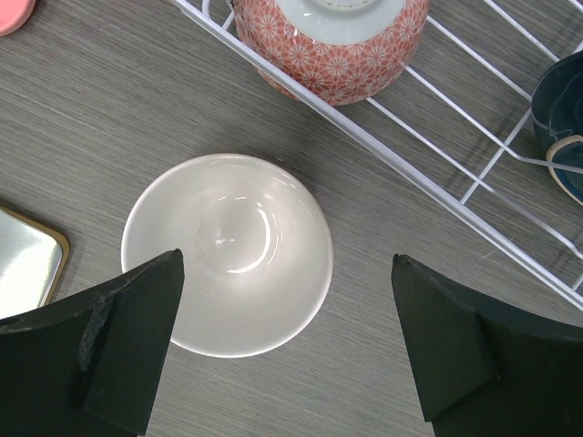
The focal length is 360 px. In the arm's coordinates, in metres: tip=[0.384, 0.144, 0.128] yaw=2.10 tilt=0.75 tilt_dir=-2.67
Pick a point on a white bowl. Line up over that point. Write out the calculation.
White bowl: at (248, 227)
Where the gripper would land: (281, 226)
Error right in the picture ≈ -0.023 m
Error up in the picture ≈ -0.002 m
Picture right, in the arm's axes = (cos(yaw), sin(yaw)) = (cos(2.10), sin(2.10)) = (-0.505, 0.863)
Picture up, in the arm's axes = (-sin(yaw), cos(yaw)) = (-0.863, -0.505)
Move = error right · picture right + error up · picture up = -0.023 · (-0.505, 0.863) + (-0.002) · (-0.863, -0.505) = (0.013, -0.019) m
Goal = tip + move = (0.384, 0.144) + (0.013, -0.019) = (0.397, 0.125) m
Distance to move = √(0.013² + (-0.019)²) = 0.023 m
Already lined up (within 0.02 m)? 0.023 ≥ 0.02, so no
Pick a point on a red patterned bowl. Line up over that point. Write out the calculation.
Red patterned bowl: at (344, 49)
Where the gripper would land: (281, 226)
Error right in the picture ≈ 0.030 m
Error up in the picture ≈ 0.098 m
Picture right, in the arm's axes = (cos(yaw), sin(yaw)) = (cos(2.10), sin(2.10)) = (-0.505, 0.863)
Picture up, in the arm's axes = (-sin(yaw), cos(yaw)) = (-0.863, -0.505)
Move = error right · picture right + error up · picture up = 0.030 · (-0.505, 0.863) + 0.098 · (-0.863, -0.505) = (-0.100, -0.024) m
Goal = tip + move = (0.384, 0.144) + (-0.100, -0.024) = (0.284, 0.120) m
Distance to move = √((-0.100)² + (-0.024)²) = 0.103 m
Already lined up (within 0.02 m)? 0.103 ≥ 0.02, so no
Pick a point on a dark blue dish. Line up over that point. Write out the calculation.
Dark blue dish: at (557, 97)
Where the gripper would land: (281, 226)
Error right in the picture ≈ 0.143 m
Error up in the picture ≈ 0.078 m
Picture right, in the arm's axes = (cos(yaw), sin(yaw)) = (cos(2.10), sin(2.10)) = (-0.505, 0.863)
Picture up, in the arm's axes = (-sin(yaw), cos(yaw)) = (-0.863, -0.505)
Move = error right · picture right + error up · picture up = 0.143 · (-0.505, 0.863) + 0.078 · (-0.863, -0.505) = (-0.140, 0.084) m
Goal = tip + move = (0.384, 0.144) + (-0.140, 0.084) = (0.244, 0.228) m
Distance to move = √((-0.140)² + 0.084²) = 0.163 m
Already lined up (within 0.02 m)? 0.163 ≥ 0.02, so no
